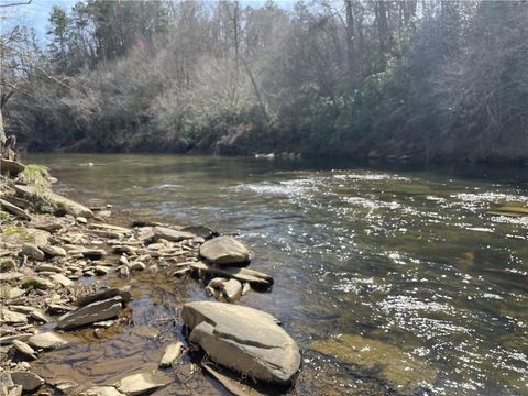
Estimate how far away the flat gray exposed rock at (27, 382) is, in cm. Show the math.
Edges: (12, 371), (37, 389)
Physical size: about 26.9 cm
Size in pixels = sqrt((37 - 12)^2 + (389 - 371)^2) = 31 px
Focal length: about 480 px
Depth = focal length * physical size / size in pixels = 480 * 26.9 / 31 = 416.5 cm
